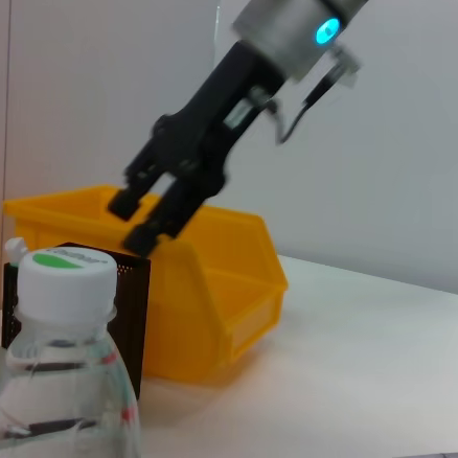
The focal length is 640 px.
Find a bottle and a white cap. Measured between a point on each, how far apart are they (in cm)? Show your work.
Bottle: pixel (61, 399), depth ≈ 21.2 cm
White cap: pixel (66, 282), depth ≈ 20.3 cm
Difference across the image ≈ 4.0 cm
Depth difference = 21.2 − 20.3 = 0.9 cm
Straight-line distance = √(difference across the image² + depth difference²) = √(4.0² + 0.9²) = 4.1 cm
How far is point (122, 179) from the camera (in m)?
0.78
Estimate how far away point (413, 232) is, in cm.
88.9
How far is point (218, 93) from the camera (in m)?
0.39
